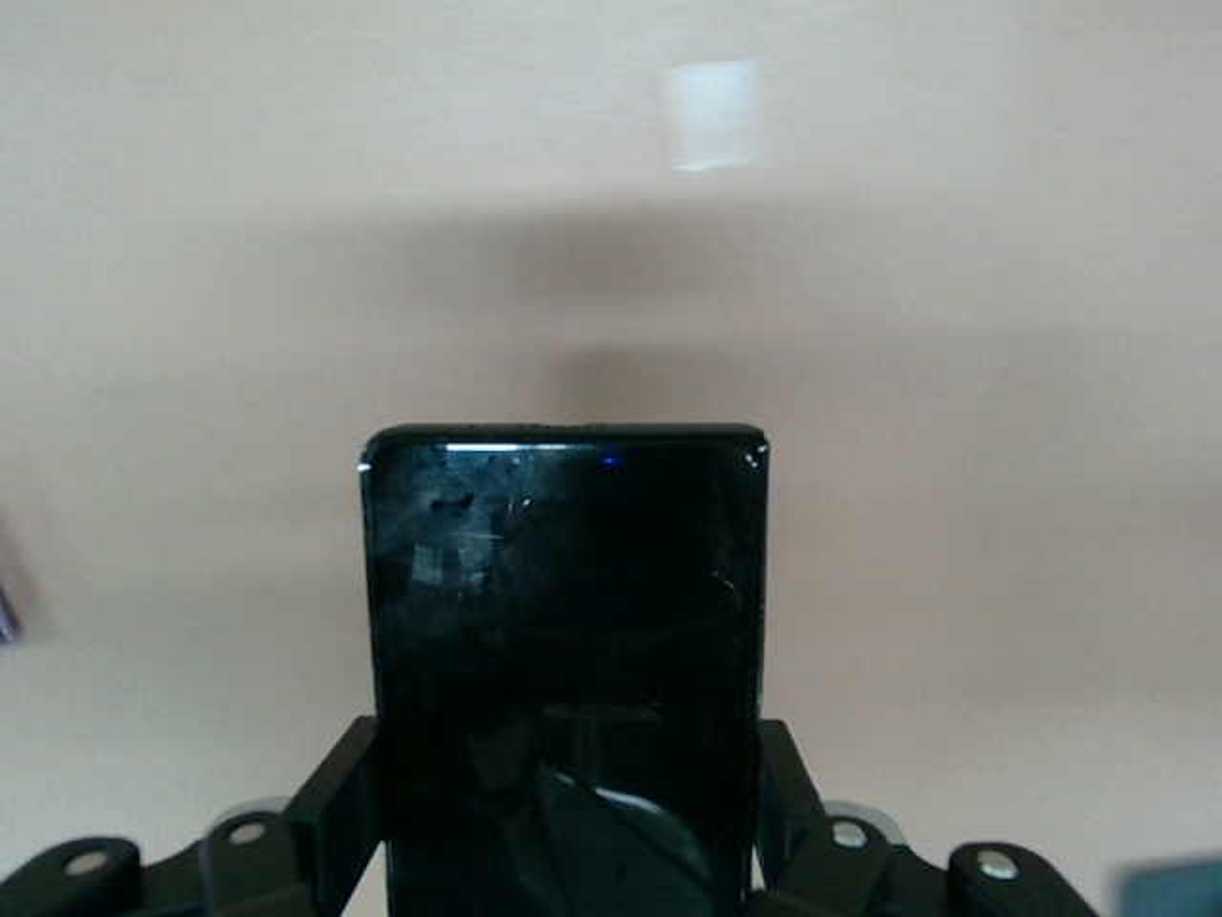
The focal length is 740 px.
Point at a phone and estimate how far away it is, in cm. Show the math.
Pixel: (566, 574)
Endpoints: (375, 671), (760, 671)
Apparent size = 760 - 375 = 385 px
Physical size ≈ 6.9 cm
Distance = focal length * physical size / apparent size = 740 * 6.9 / 385 = 13.3 cm
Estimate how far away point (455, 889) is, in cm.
13.8
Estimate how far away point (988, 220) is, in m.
0.247
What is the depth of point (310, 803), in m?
0.120
